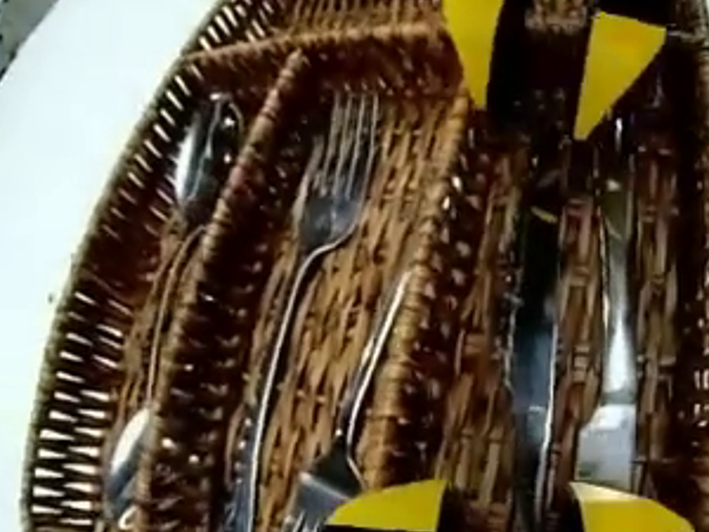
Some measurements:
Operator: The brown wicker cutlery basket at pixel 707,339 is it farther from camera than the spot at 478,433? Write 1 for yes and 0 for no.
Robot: 0
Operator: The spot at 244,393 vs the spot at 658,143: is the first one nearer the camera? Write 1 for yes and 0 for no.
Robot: 0
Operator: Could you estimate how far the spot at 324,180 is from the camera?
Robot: 0.215 meters
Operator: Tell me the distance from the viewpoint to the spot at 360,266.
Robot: 0.194 meters
